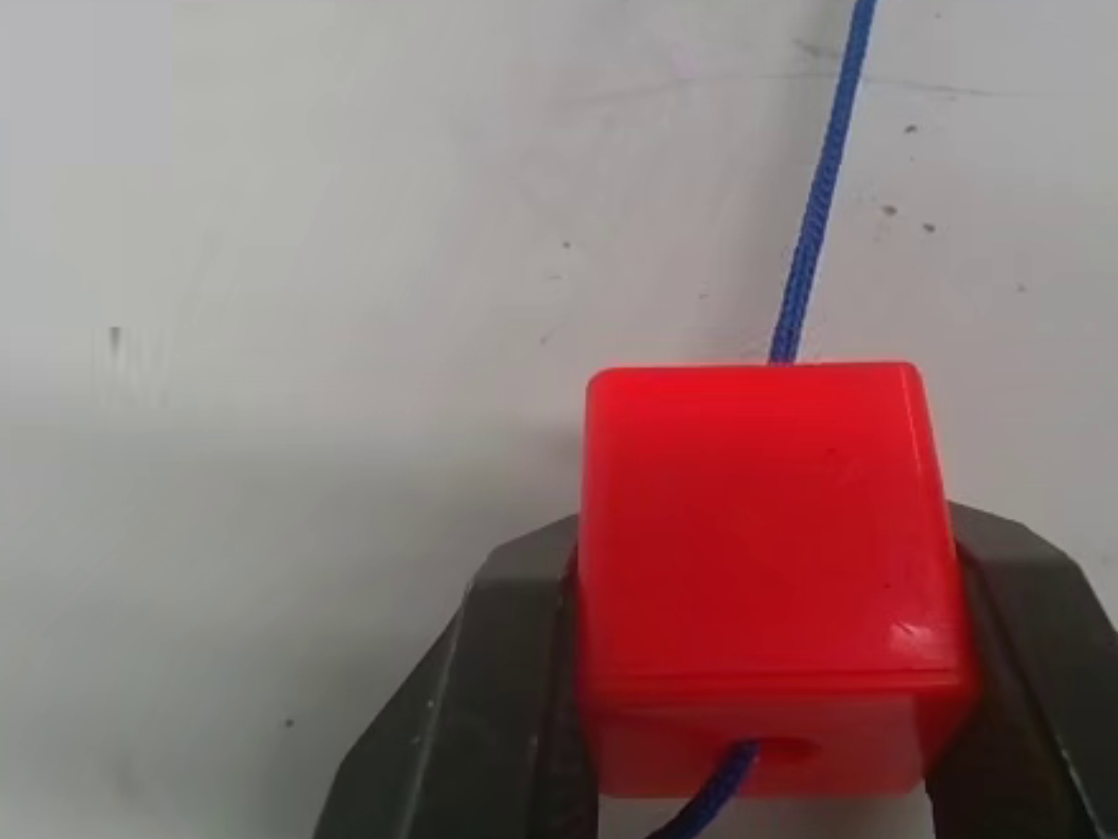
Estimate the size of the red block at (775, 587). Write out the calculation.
Real size ≈ 3.8 cm
Edges: (771, 365), (780, 791)
Size in the image = √((780 − 771)² + (791 − 365)²) = 426 px
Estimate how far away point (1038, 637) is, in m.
0.07
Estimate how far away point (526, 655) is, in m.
0.07
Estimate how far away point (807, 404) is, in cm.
8.3
